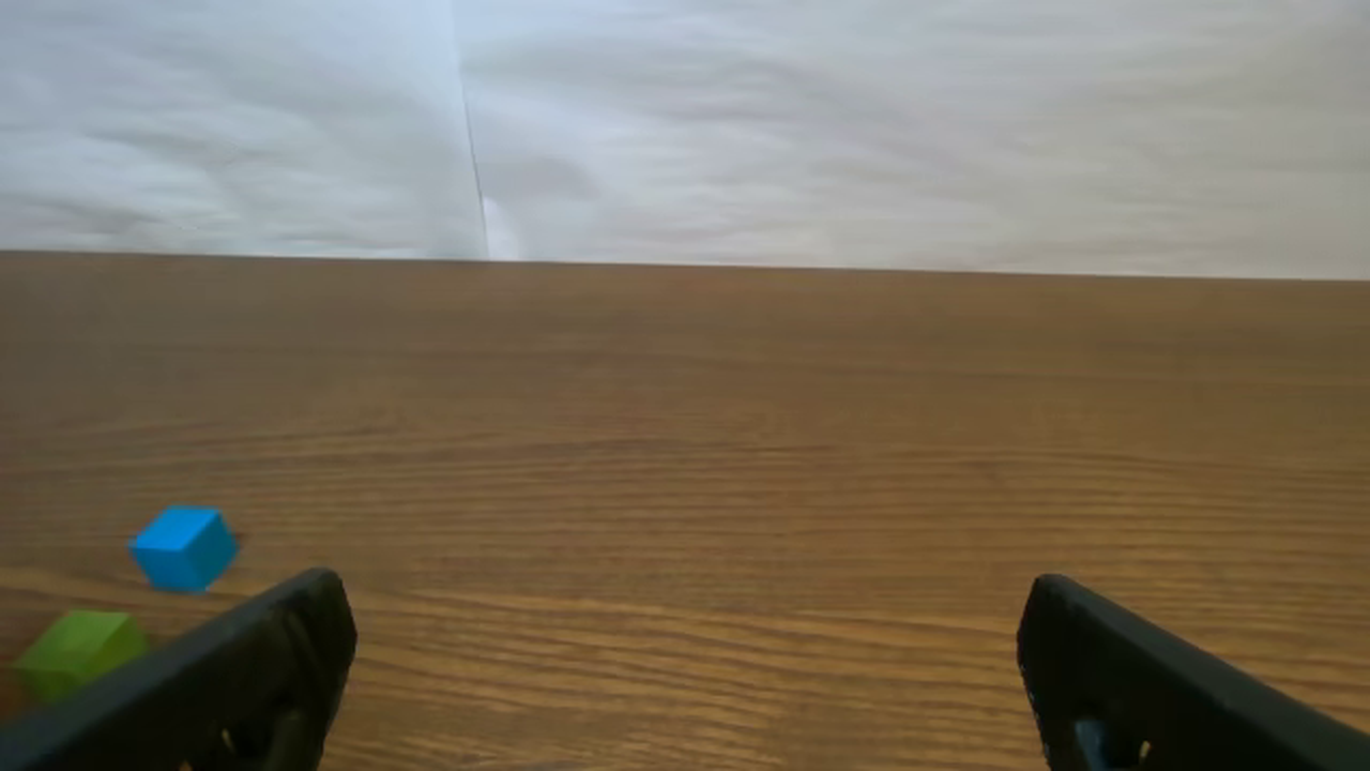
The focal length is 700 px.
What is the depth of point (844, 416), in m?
0.44
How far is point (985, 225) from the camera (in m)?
0.60
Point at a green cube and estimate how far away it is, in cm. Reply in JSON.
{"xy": [93, 641], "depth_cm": 26.4}
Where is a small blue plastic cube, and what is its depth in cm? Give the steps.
Position in the image: (183, 547)
Endpoints: (157, 520), (214, 577)
Apparent size = sqrt((214 - 157)^2 + (577 - 520)^2) = 81 px
Physical size ≈ 3.7 cm
Distance from the camera = focal length * physical size / apparent size = 700 * 3.7 / 81 = 32.0 cm
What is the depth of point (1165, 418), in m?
0.44
